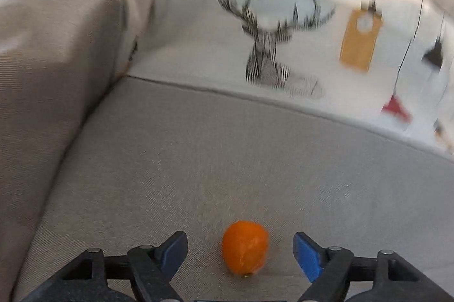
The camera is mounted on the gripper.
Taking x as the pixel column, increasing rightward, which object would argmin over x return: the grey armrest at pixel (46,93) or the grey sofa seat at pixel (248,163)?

the grey armrest

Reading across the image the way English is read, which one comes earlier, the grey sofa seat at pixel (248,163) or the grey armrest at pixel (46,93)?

the grey armrest

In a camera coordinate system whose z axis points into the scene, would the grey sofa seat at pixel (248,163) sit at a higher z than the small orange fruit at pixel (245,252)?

yes

